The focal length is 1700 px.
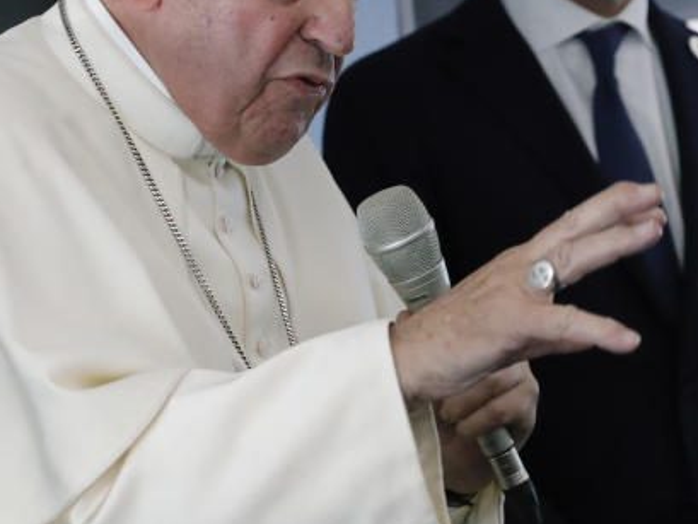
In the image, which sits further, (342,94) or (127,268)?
(342,94)

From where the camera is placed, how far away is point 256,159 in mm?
1721

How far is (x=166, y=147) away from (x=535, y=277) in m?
0.57

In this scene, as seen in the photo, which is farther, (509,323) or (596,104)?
(596,104)

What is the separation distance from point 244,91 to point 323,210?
1.07 feet

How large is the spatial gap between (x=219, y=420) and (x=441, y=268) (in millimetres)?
294

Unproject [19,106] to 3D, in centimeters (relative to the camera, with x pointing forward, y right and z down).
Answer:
(162, -31, -15)

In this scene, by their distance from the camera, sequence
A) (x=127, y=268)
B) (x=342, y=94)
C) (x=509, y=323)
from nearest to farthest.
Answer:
(x=509, y=323) < (x=127, y=268) < (x=342, y=94)

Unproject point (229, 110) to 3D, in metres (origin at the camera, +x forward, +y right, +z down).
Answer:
(1.68, -0.12, -0.15)

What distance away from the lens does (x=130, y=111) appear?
1.73 metres

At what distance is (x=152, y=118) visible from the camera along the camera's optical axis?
172 centimetres

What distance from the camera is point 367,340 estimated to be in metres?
1.37

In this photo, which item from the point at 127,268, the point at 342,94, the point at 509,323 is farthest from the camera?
the point at 342,94

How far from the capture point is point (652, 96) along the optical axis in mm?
2716

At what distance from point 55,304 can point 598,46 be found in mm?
1420

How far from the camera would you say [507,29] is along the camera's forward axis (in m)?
2.66

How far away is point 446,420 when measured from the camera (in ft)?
5.44

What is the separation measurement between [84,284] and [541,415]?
45.9 inches

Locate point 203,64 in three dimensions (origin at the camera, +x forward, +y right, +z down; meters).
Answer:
(1.65, -0.14, -0.19)

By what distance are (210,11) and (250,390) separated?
42cm

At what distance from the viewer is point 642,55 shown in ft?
8.98

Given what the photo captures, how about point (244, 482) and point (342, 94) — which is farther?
point (342, 94)

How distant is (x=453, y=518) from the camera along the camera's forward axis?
5.87 ft
